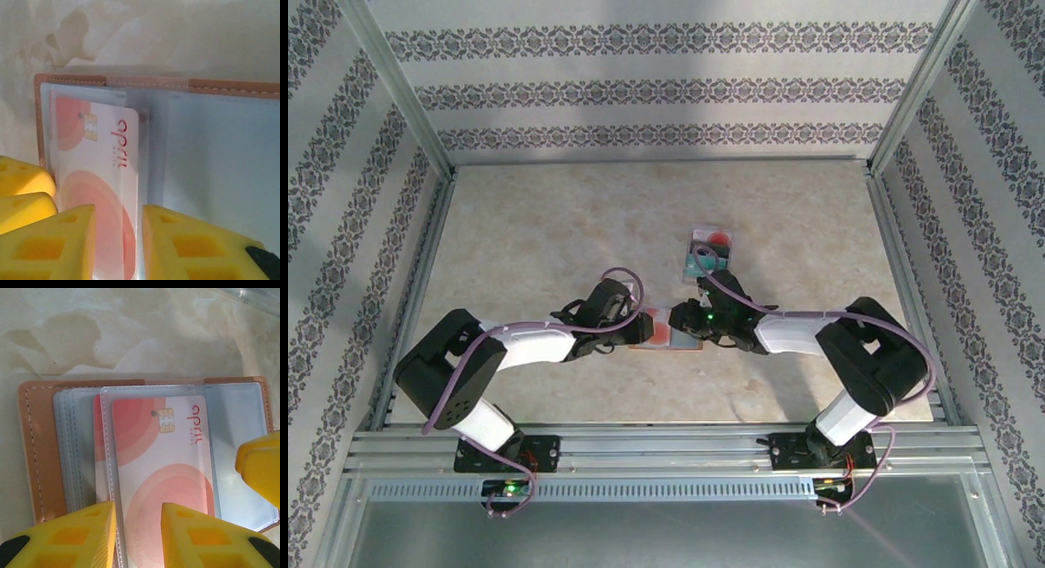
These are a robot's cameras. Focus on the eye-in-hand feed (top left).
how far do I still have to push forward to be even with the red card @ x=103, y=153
About 3.5 centimeters.

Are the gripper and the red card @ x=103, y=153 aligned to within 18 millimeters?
Yes.

